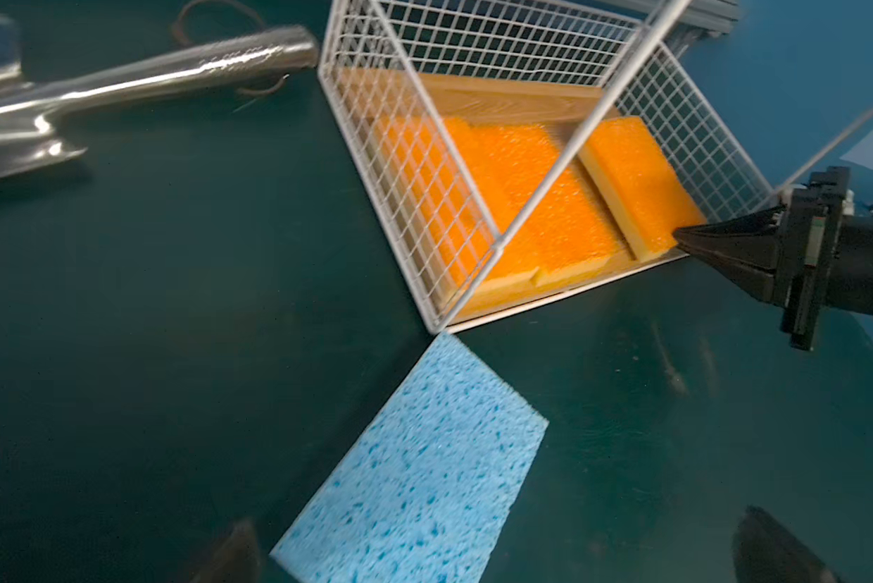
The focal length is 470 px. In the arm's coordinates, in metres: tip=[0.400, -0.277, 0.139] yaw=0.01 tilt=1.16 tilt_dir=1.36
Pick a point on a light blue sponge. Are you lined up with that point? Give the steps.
Light blue sponge: pixel (388, 543)
Going straight down, the gripper lands at: (352, 581)
Offset right in the image: about 0.012 m
Offset up in the image: about 0.012 m
Image right, in the arm's axes = (cos(yaw), sin(yaw)) = (cos(0.01), sin(0.01)) = (1.000, 0.010)
Image up, in the arm's axes = (-sin(yaw), cos(yaw)) = (-0.010, 1.000)
Move = offset right * image right + offset up * image up = 0.012 * (1.000, 0.010) + 0.012 * (-0.010, 1.000) = (0.012, 0.012) m
New position = tip + move = (0.400, -0.277) + (0.012, 0.012) = (0.412, -0.265) m
Distance to move = sqrt(0.012^2 + 0.012^2) = 0.017 m
Lined up (within 0.02 m)? 0.017 < 0.02, so yes
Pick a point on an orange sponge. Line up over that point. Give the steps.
Orange sponge: pixel (652, 206)
Going straight down, the gripper lands at: (352, 581)
Offset right in the image: about 0.179 m
Offset up in the image: about 0.221 m
Image right, in the arm's axes = (cos(yaw), sin(yaw)) = (cos(0.01), sin(0.01)) = (1.000, 0.010)
Image up, in the arm's axes = (-sin(yaw), cos(yaw)) = (-0.010, 1.000)
Move = offset right * image right + offset up * image up = 0.179 * (1.000, 0.010) + 0.221 * (-0.010, 1.000) = (0.177, 0.223) m
New position = tip + move = (0.400, -0.277) + (0.177, 0.223) = (0.577, -0.054) m
Distance to move = sqrt(0.177^2 + 0.223^2) = 0.285 m
Lined up to begin with (within 0.02 m)? 0.285 >= 0.02, so no
